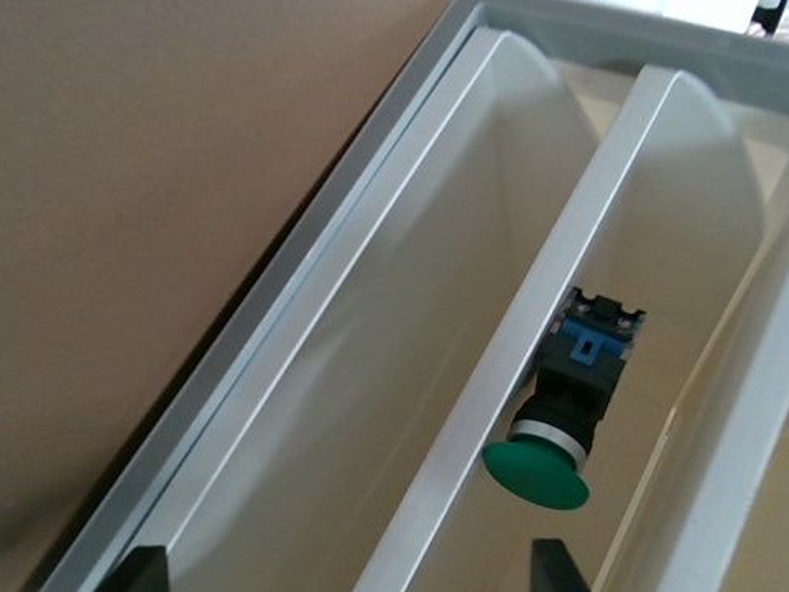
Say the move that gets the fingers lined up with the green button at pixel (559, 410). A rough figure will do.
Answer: Right 0.06 metres, then up 0.03 metres.
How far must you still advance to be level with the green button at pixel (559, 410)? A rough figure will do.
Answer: 0.03 metres.
